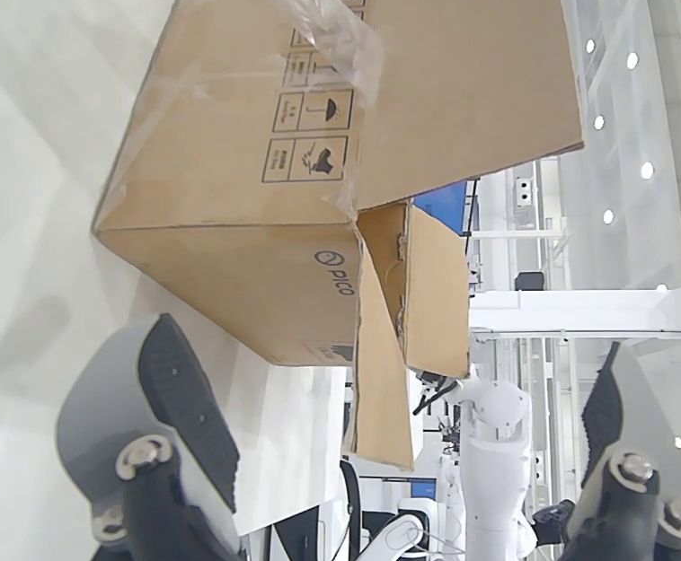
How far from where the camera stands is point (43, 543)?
22.7cm

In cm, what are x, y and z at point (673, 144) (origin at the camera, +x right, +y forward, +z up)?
(603.7, 723.8, 253.4)

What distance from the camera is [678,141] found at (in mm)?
7165

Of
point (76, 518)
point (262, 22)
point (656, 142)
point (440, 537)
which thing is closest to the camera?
point (76, 518)

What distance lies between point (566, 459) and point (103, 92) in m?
9.243

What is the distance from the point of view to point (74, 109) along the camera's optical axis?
27.4cm

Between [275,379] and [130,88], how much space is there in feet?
1.144

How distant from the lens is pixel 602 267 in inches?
313.82

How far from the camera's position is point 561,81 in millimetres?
210

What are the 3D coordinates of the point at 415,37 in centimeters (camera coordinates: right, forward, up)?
(4.7, 27.9, 15.3)

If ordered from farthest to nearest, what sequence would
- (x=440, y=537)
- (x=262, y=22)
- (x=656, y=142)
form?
(x=656, y=142) → (x=440, y=537) → (x=262, y=22)

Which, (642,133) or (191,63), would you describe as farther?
(642,133)

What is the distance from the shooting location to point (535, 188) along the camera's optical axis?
327.69 inches

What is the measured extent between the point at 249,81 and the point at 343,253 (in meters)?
0.139

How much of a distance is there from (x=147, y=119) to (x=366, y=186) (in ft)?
0.550

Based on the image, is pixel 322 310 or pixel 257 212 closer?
pixel 257 212

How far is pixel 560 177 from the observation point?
28.228 ft

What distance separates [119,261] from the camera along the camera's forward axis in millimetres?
303

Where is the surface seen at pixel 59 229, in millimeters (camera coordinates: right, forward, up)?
(-157, 260, 28)

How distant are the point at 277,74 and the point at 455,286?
0.403m

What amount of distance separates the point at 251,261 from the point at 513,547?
55.5 cm

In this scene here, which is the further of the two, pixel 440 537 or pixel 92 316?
pixel 440 537

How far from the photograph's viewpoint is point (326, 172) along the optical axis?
261 mm
